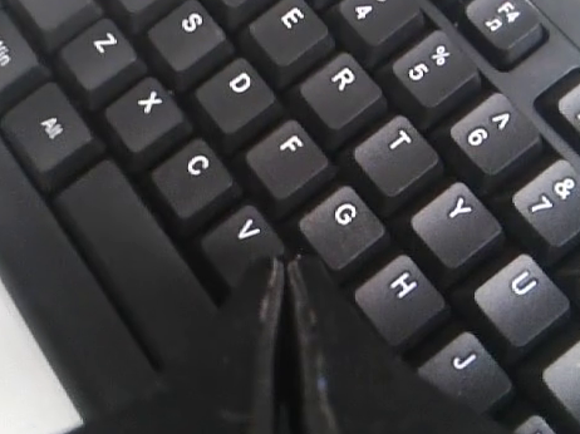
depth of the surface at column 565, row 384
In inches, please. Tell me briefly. That's 5 in.
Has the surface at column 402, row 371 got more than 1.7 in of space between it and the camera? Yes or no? yes
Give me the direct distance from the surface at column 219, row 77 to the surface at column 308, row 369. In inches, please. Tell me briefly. approx 3 in
